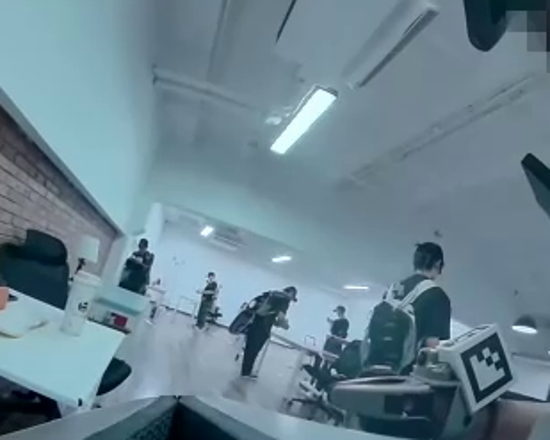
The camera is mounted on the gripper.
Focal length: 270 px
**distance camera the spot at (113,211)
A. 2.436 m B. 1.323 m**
A. 2.436 m

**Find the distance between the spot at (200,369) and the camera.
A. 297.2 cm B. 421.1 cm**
A. 297.2 cm

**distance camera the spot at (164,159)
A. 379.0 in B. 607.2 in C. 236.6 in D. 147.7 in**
D. 147.7 in

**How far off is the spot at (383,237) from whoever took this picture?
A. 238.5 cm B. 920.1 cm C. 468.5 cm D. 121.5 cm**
C. 468.5 cm

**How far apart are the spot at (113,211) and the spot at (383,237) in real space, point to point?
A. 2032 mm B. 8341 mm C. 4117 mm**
C. 4117 mm

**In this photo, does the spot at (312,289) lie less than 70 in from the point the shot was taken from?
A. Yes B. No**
B. No

